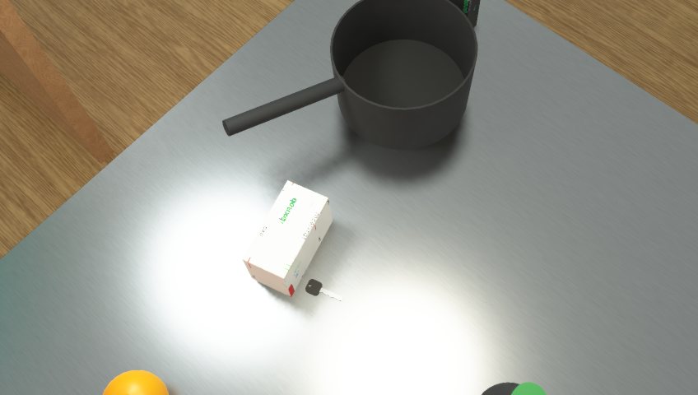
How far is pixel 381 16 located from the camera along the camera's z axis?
1.124 m

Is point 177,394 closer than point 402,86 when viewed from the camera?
Yes

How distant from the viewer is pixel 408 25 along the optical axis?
114.9 centimetres

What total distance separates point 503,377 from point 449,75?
451mm

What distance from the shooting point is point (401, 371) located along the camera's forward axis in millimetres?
970

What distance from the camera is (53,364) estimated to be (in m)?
0.997

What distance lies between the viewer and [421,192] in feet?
3.520

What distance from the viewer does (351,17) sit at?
108.5cm

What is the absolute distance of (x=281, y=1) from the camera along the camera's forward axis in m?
2.233

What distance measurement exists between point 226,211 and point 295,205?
134 mm

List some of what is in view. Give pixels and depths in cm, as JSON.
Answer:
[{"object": "box", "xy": [288, 238], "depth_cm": 97.2}, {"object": "key", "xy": [318, 289], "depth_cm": 101.8}, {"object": "pot", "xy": [391, 73], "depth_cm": 115.4}]

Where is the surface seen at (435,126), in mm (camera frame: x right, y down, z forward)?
(120, -98, 1059)

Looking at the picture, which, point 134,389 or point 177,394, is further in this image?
point 177,394

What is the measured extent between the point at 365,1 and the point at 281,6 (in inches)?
47.18

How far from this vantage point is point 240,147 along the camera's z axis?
3.670 ft

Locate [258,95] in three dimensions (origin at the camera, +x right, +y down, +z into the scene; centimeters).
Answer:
(-13.6, -15.3, 115.5)

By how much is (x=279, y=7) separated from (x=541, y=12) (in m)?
0.747
